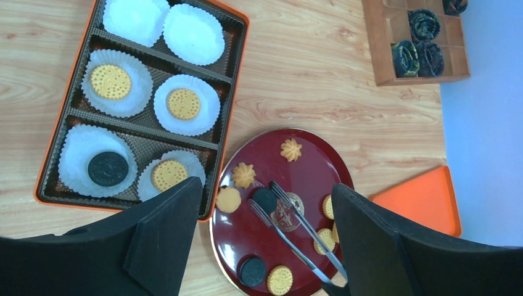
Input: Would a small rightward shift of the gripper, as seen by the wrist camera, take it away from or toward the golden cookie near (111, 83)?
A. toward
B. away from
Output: B
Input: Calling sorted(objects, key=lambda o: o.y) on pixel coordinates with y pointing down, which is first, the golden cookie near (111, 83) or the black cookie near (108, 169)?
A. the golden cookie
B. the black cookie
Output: A
